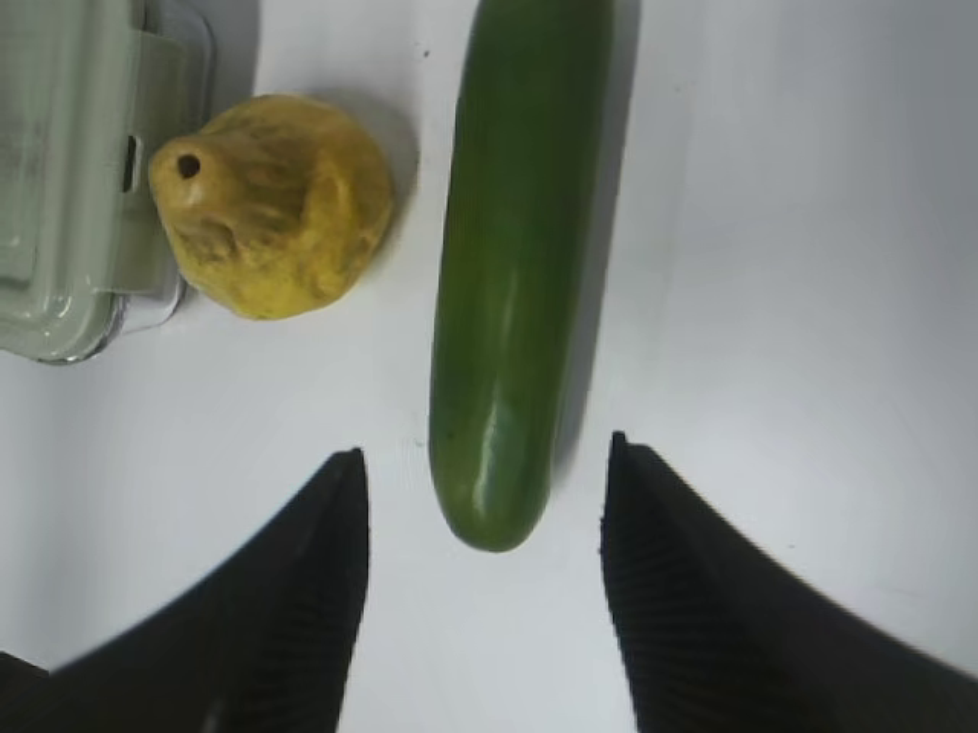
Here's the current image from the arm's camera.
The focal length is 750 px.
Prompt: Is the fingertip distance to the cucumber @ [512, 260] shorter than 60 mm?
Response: no

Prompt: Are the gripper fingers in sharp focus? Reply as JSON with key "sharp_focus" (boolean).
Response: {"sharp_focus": false}

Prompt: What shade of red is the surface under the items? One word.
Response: White

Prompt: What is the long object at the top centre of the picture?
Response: It is a dark green cucumber.

